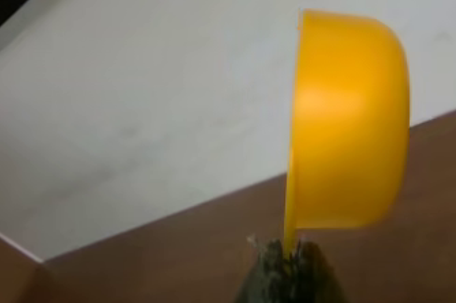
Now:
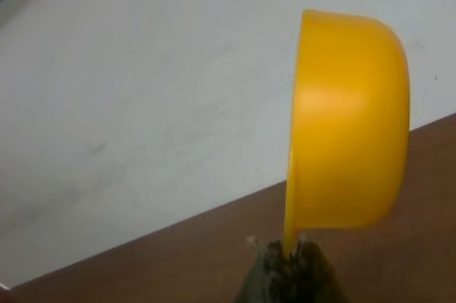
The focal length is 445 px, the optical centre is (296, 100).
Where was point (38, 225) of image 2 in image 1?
[72, 202]
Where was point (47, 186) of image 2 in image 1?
[81, 165]
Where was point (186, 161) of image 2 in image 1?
[215, 143]
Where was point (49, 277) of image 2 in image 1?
[81, 252]
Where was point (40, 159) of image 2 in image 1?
[75, 139]
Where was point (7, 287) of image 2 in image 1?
[41, 260]
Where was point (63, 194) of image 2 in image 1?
[96, 173]
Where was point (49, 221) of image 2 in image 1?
[82, 199]
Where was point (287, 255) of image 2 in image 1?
on the gripper
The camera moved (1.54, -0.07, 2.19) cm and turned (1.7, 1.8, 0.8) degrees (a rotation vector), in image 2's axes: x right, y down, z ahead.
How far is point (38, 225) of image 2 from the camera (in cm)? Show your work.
Match in image 1: (72, 202)
Lens distortion: small
With the camera's turn undone = (72, 202) rotated by (-1.7, -1.8, -0.8) degrees = (54, 221)
Disparity in x = 54 - 38 = 16 px
Pixels from centre = 54 - 296 = -242 px
Depth = (focal length * move right - pixels from centre * move ahead) / disparity = (445 * 1.54 - (-242) * 2.19) / 16 = (685.3 - (-529.98)) / 16 = 1215.28 / 16 = 76.0 cm
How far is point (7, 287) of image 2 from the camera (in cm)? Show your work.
Match in image 1: (41, 260)
Lens distortion: small
With the camera's turn undone = (41, 260) rotated by (-1.7, -1.8, -0.8) degrees = (21, 282)
Disparity in x = 21 - 7 = 14 px
Pixels from centre = 21 - 296 = -275 px
Depth = (focal length * move right - pixels from centre * move ahead) / disparity = (445 * 1.54 - (-275) * 2.19) / 14 = (685.3 - (-602.25)) / 14 = 1287.55 / 14 = 92.0 cm
